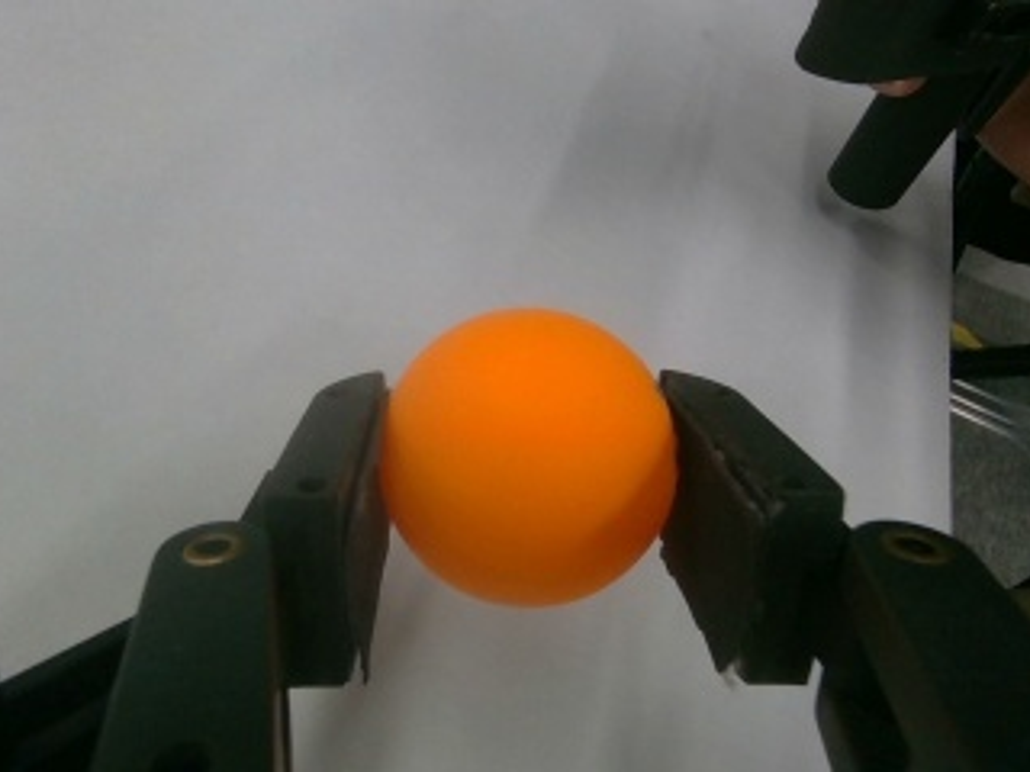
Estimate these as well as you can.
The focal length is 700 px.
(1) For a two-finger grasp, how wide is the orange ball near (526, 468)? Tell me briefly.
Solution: About 3.3 centimetres, judging by the image.
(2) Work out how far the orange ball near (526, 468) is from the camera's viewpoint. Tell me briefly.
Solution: 7.1 centimetres from the camera.
